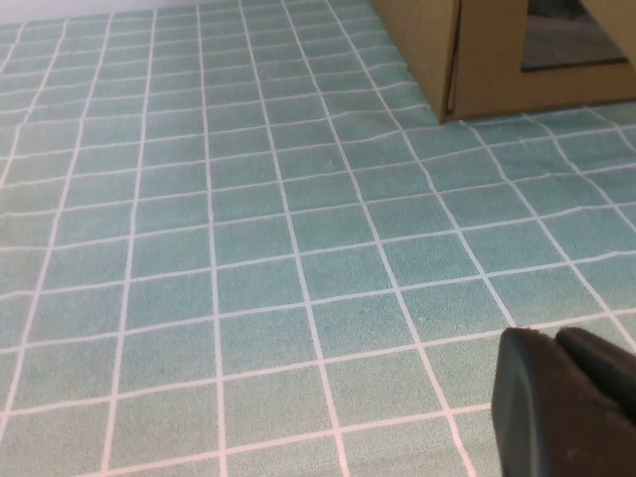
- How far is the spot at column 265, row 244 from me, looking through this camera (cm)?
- 34.5cm
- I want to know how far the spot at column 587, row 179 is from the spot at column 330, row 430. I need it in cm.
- 23.8cm
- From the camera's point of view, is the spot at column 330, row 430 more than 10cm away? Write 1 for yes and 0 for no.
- 1
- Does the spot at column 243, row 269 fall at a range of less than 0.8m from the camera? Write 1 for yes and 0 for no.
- 1
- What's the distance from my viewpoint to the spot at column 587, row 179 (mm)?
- 376mm
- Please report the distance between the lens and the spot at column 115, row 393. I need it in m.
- 0.271m
